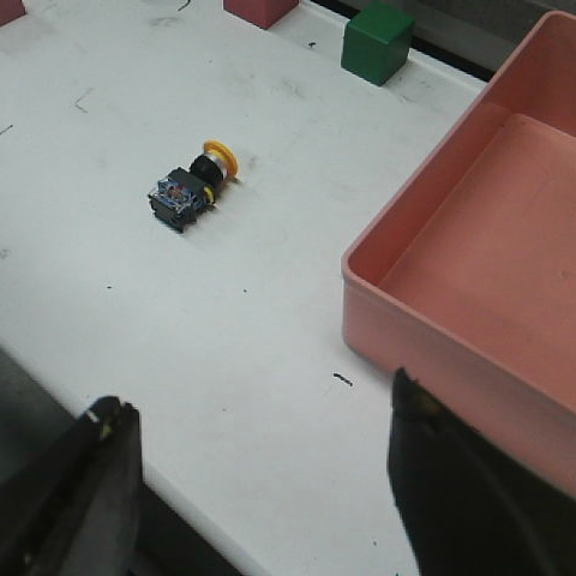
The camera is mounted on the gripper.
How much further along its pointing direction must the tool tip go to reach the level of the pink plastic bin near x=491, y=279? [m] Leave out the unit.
0.330
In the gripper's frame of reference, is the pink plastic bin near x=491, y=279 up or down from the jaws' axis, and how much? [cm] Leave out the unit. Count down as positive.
9.3
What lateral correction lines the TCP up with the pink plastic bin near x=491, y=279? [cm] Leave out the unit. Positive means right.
18.0
